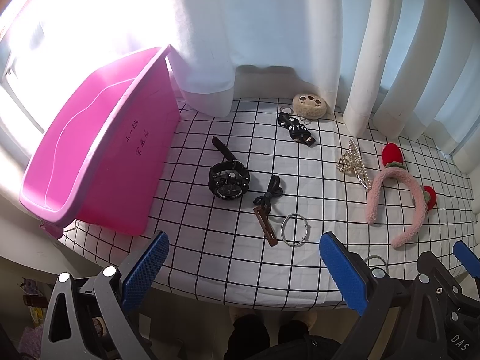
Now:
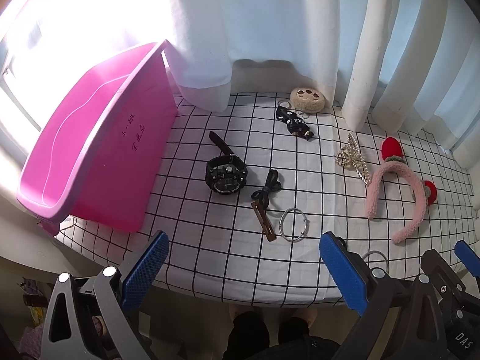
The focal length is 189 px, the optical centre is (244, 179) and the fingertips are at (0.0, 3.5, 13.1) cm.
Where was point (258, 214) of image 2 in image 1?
[260, 219]
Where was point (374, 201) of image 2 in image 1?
[374, 207]
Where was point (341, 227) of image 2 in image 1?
[341, 232]
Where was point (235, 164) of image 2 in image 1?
[238, 170]
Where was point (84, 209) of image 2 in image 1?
[89, 213]
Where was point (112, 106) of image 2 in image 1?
[118, 112]
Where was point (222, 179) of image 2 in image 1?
[225, 184]
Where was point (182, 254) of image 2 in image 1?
[185, 258]
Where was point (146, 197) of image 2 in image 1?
[149, 201]
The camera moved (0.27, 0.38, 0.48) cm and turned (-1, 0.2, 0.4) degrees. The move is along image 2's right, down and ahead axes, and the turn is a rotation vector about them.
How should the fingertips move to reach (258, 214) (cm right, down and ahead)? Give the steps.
In image 1: (260, 219)
Lens distortion: small
With the camera's turn undone = (260, 219) rotated by (1, -0.2, -0.4) degrees = (260, 215)
Parallax in x = 260 − 258 = 2 px, too small to triangulate
Depth ≈ 29.0 cm
Right of the camera = (x − centre x) × depth ÷ focal length = (258 − 244) × 29.0 ÷ 189 = 2.1 cm
Down from the camera = (y − centre y) × depth ÷ focal length = (214 − 179) × 29.0 ÷ 189 = 5.4 cm
Offset = (right, down, depth) − fingertips = (2.1, 5.4, 29.0) − (0.0, 3.5, 13.1) = (2.1, 1.9, 15.9) cm
If I closed now, would that point be between the fingertips? no
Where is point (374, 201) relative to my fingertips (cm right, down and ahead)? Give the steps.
In image 1: (374, 207)
Lens distortion: too large to triangulate
Depth ≈ 26.4 cm
Right of the camera ≈ 22.1 cm
Down from the camera ≈ 3.8 cm
Offset = (right, down, depth) − fingertips = (22.1, 3.8, 26.4) − (0.0, 3.5, 13.1) = (22.1, 0.3, 13.3) cm
If I closed now, would that point be between the fingertips? no
